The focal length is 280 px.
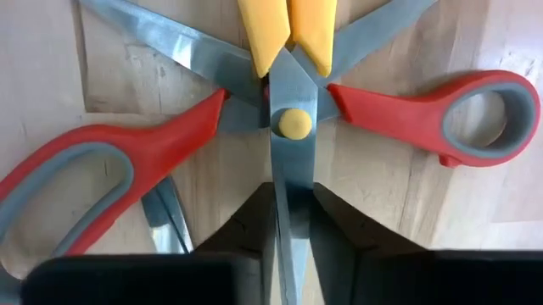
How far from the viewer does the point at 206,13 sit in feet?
0.266

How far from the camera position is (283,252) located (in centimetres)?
9.8

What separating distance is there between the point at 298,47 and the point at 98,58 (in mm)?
57

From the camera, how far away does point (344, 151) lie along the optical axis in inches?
4.00

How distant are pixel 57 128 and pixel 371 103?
0.319 ft

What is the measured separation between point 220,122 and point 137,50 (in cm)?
3.1

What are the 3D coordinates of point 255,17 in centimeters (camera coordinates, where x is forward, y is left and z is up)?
(7.4, 0.3, 3.6)

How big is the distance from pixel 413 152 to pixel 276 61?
0.219 ft

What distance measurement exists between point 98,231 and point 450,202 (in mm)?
139

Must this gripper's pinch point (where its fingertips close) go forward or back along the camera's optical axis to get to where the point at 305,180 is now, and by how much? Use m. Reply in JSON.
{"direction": "back", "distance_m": 0.018}

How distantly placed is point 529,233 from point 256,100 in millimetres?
156

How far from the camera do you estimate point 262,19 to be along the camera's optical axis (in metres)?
0.075

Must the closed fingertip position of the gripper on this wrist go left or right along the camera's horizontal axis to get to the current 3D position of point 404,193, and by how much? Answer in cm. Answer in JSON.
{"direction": "right", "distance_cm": 4.6}

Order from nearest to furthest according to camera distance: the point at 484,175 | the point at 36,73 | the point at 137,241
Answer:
the point at 36,73 < the point at 137,241 < the point at 484,175

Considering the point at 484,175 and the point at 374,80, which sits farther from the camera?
the point at 484,175

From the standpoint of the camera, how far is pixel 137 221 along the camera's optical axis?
0.095 m

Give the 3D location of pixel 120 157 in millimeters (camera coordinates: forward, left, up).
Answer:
(81, 43, -2)

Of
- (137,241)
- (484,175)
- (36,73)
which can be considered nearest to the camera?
(36,73)

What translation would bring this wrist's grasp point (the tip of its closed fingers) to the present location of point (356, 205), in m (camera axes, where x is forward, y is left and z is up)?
(0.002, -0.025, -0.003)

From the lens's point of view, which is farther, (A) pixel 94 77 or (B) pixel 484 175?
(B) pixel 484 175

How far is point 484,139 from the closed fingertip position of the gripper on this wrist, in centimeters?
7.9

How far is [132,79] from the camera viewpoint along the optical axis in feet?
0.268

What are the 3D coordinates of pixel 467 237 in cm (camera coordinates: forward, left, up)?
(13.1, -9.5, -4.1)

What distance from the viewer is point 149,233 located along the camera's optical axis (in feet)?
0.318

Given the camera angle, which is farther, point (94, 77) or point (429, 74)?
point (429, 74)

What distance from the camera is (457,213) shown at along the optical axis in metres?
0.124

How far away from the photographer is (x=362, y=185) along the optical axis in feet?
0.356
